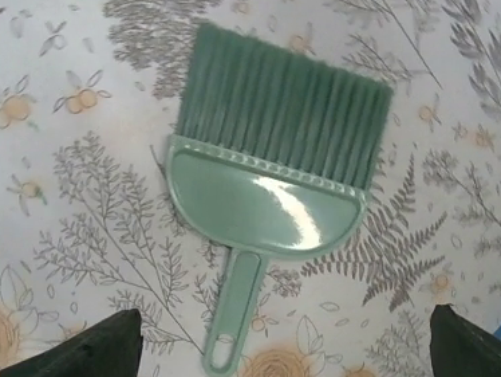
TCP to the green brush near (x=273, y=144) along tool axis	164 mm.
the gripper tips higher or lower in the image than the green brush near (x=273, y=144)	Lower.
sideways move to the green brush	Left: 9 mm.
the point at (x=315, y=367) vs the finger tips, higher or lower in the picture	Lower.
